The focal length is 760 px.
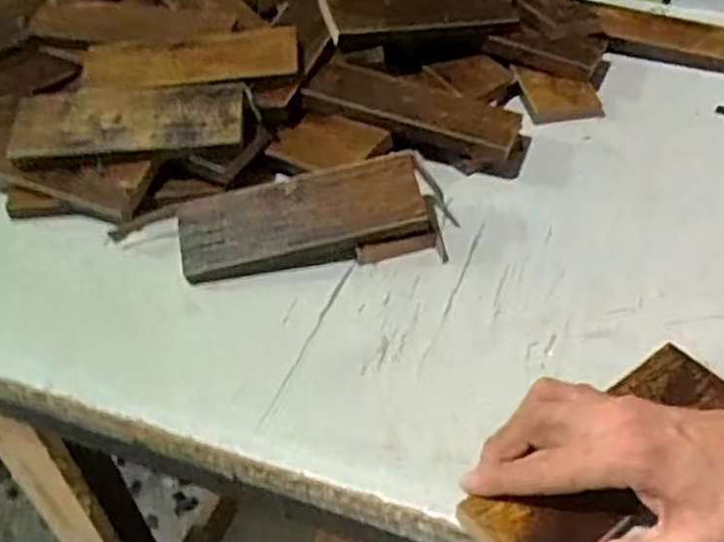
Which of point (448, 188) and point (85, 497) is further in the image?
point (85, 497)

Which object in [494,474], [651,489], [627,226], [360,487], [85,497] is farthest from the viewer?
[85,497]

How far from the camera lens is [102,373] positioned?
1.597 ft

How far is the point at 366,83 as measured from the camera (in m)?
0.641

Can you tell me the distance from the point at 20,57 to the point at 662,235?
56.3 centimetres

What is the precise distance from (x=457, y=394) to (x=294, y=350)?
110 millimetres

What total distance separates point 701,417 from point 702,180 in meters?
0.309

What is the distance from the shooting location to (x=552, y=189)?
60.4 cm

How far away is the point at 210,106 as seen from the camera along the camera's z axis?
1.943 ft

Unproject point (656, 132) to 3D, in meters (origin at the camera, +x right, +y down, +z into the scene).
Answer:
(0.255, -0.120, 0.653)

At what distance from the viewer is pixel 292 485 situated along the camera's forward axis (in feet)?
1.438

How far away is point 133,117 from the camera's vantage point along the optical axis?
1.943ft

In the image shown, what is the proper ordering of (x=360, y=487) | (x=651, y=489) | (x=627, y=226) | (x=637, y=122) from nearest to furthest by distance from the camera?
(x=651, y=489) < (x=360, y=487) < (x=627, y=226) < (x=637, y=122)

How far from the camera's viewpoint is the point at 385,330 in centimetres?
50.0

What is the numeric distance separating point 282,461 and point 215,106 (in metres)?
0.294

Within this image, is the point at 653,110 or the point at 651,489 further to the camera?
the point at 653,110

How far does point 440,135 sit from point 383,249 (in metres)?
0.117

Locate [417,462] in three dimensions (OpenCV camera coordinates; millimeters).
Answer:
(31, 109, 429)

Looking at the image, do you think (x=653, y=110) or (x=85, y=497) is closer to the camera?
(x=653, y=110)

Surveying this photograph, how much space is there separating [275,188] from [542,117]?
0.850ft

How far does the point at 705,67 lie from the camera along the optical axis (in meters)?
0.723

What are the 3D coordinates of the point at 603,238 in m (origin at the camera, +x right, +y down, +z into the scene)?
(0.179, -0.024, 0.559)

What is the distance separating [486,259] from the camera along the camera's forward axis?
546 mm
